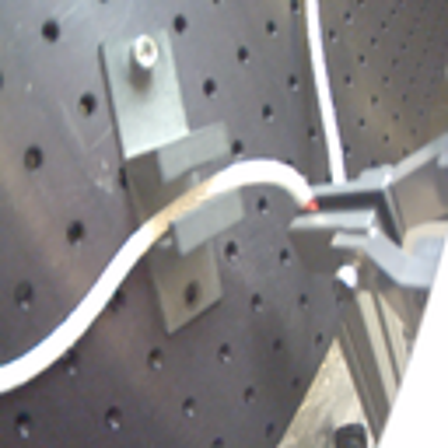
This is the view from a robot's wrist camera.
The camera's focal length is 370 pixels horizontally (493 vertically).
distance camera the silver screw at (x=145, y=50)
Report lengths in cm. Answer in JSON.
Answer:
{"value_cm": 13.2}
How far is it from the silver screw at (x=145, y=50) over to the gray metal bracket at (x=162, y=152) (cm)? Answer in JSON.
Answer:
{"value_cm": 4.1}
